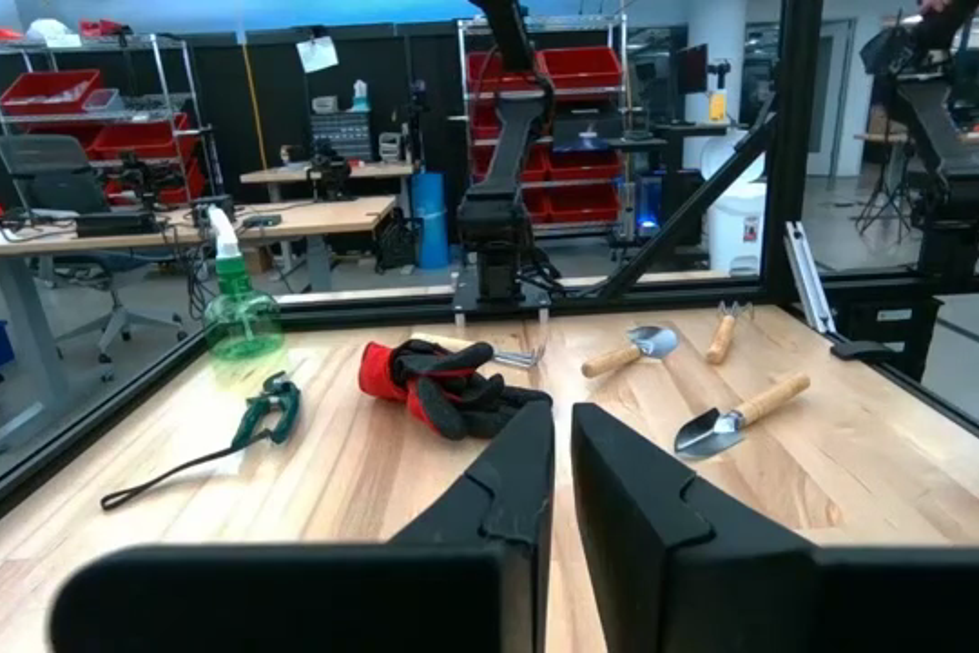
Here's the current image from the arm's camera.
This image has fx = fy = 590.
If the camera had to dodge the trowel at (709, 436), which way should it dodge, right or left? Left
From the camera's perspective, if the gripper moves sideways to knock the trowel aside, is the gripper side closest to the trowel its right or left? Right
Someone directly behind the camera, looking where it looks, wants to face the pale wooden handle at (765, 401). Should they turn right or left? Right
